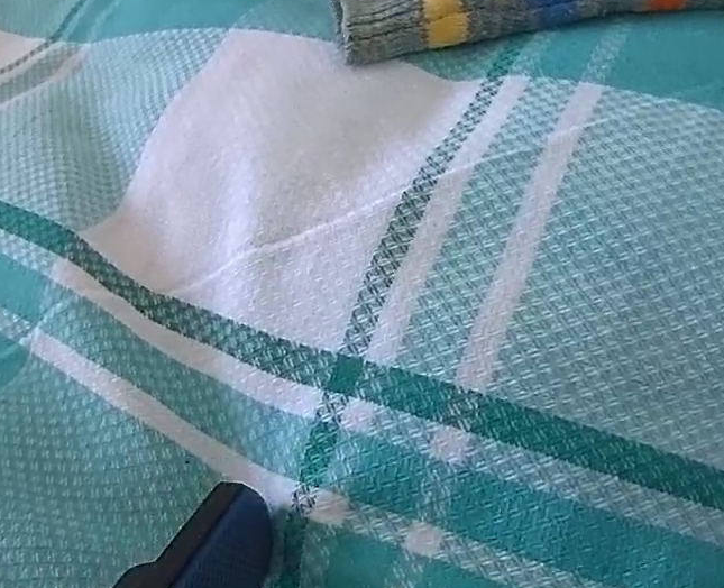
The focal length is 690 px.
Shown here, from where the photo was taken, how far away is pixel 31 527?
103 millimetres

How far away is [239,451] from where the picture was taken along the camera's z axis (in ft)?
0.353

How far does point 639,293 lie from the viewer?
4.14 inches

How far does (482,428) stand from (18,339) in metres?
0.094

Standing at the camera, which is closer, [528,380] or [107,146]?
[528,380]

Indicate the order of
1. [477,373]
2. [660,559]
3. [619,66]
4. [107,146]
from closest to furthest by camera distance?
1. [660,559]
2. [477,373]
3. [619,66]
4. [107,146]

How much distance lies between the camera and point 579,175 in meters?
0.122

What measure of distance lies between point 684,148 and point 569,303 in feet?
0.142

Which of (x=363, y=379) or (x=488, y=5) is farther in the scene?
(x=488, y=5)

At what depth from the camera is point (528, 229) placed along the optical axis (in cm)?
11.7

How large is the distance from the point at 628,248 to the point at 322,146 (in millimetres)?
66

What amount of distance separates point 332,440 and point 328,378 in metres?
0.011

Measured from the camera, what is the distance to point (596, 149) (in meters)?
0.125

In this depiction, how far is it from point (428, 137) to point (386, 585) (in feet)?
0.280

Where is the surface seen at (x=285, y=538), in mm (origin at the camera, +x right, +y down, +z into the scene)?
(-13, 36, 99)

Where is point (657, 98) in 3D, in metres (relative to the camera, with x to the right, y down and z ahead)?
(0.060, -0.042, 0.131)

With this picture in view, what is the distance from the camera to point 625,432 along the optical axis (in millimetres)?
94

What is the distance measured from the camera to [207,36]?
184 mm

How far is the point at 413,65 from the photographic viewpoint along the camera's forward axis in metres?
0.152

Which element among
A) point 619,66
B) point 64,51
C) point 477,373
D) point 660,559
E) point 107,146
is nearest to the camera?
point 660,559

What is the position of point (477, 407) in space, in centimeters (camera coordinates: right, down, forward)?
(1.7, 1.7, 10.2)

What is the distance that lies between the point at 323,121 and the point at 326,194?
0.88 inches

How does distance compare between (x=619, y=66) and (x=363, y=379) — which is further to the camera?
(x=619, y=66)
